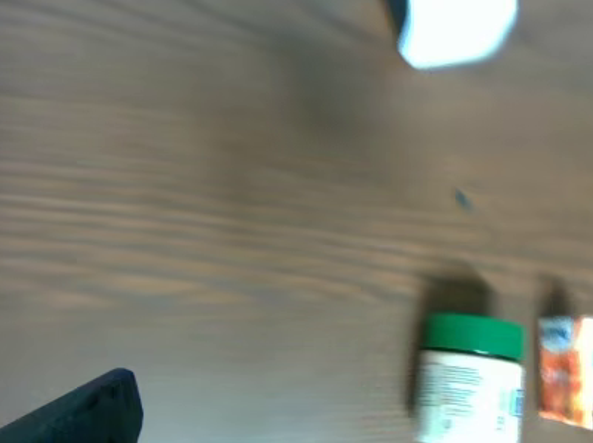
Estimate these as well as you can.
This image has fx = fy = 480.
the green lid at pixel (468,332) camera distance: 0.304 m
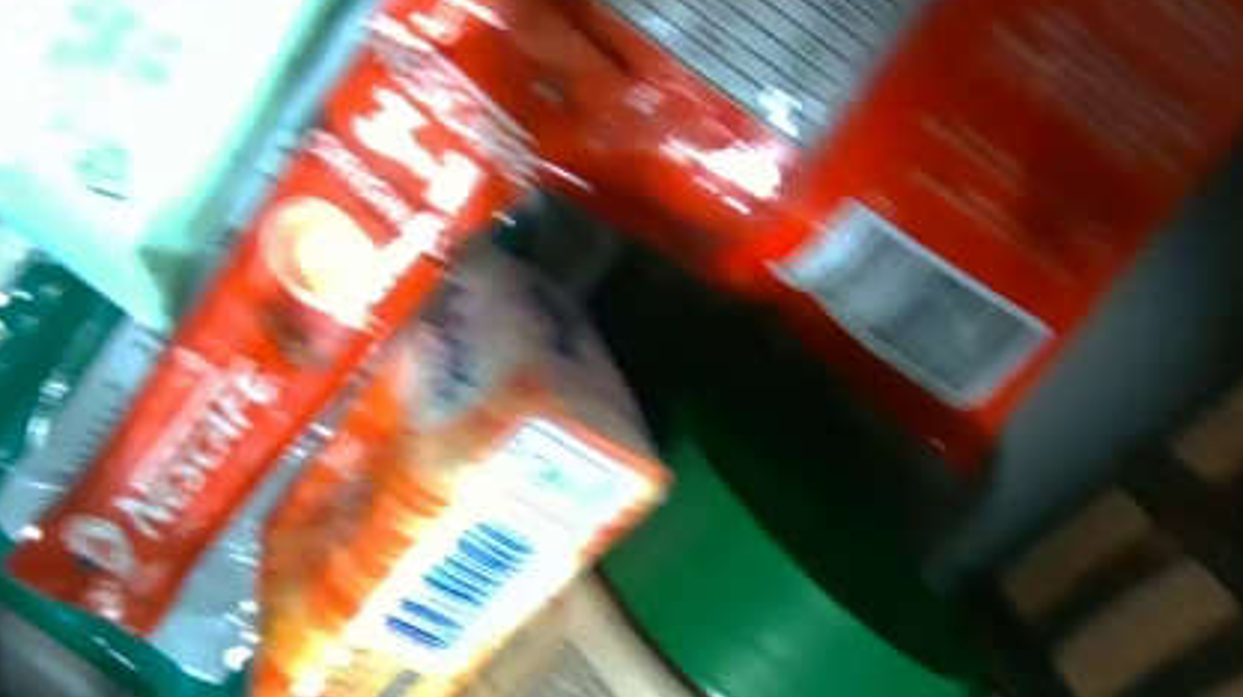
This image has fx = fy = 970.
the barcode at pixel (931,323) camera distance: 0.154 m
